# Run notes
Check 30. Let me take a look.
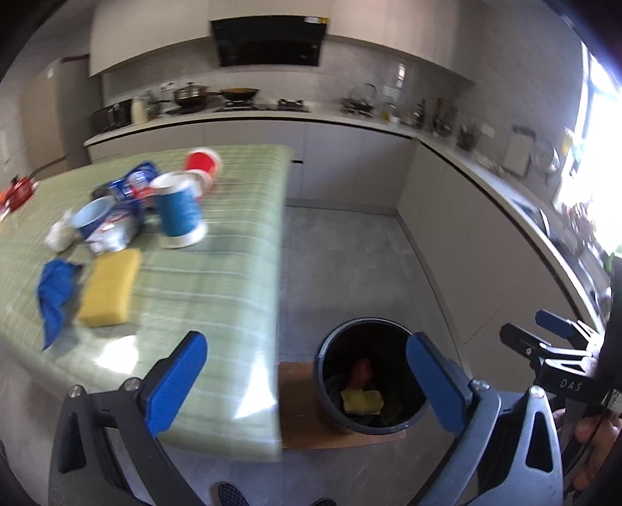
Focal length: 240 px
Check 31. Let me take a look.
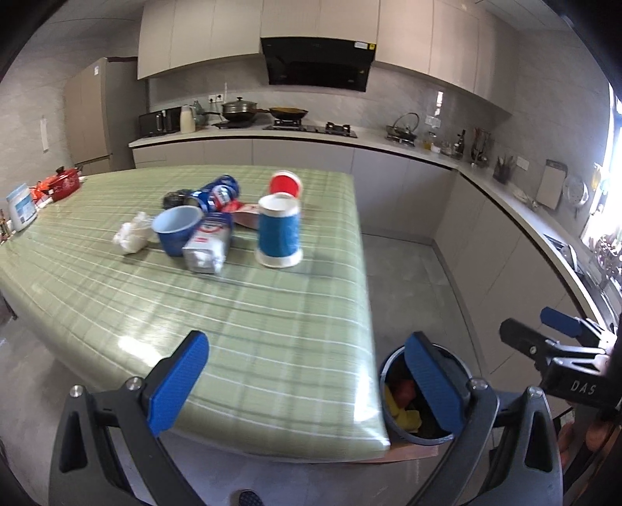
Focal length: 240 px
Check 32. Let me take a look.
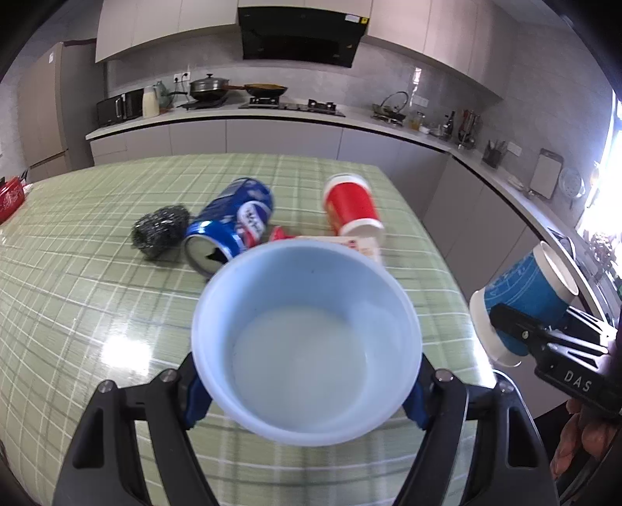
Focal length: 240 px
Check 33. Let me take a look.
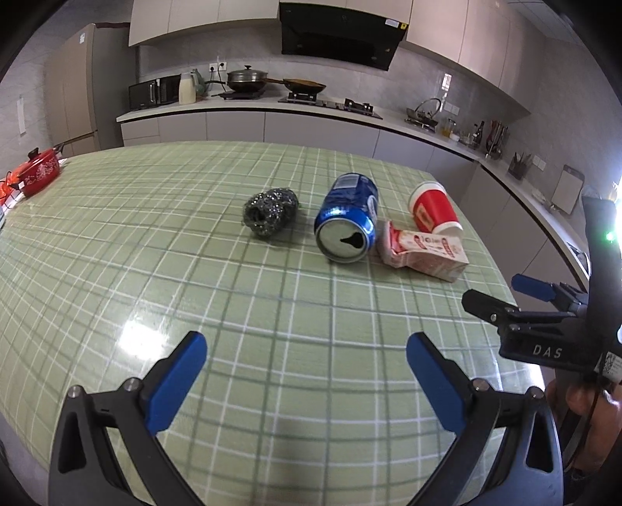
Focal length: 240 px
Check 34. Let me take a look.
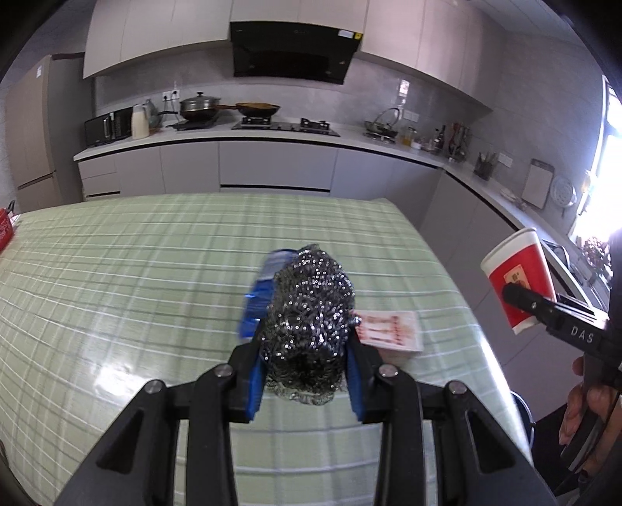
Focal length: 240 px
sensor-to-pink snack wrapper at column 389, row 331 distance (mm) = 216
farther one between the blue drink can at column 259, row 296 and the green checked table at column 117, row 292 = green checked table
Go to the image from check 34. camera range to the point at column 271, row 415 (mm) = 171
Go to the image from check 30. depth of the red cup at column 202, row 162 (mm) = 363
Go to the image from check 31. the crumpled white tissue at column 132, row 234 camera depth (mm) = 329
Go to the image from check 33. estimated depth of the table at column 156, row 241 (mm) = 240
